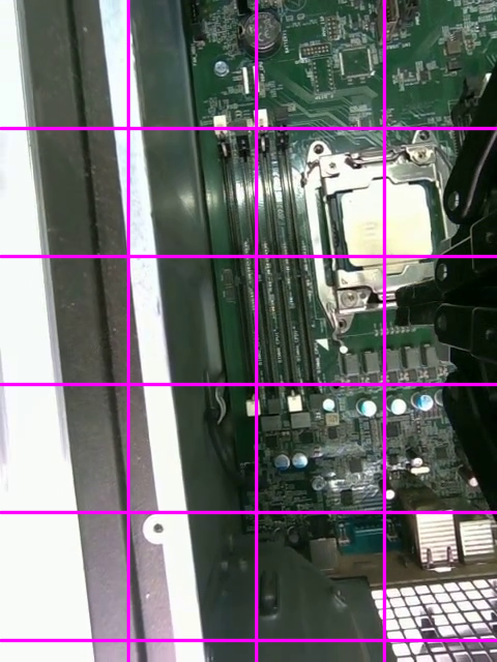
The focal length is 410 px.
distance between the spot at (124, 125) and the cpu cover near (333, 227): 15 cm.
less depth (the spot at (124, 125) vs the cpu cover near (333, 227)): The spot at (124, 125).
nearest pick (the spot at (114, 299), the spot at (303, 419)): The spot at (114, 299).
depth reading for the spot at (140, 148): 7 cm.
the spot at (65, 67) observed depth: 7 cm.
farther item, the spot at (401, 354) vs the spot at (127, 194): The spot at (401, 354).
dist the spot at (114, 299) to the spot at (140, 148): 3 cm.
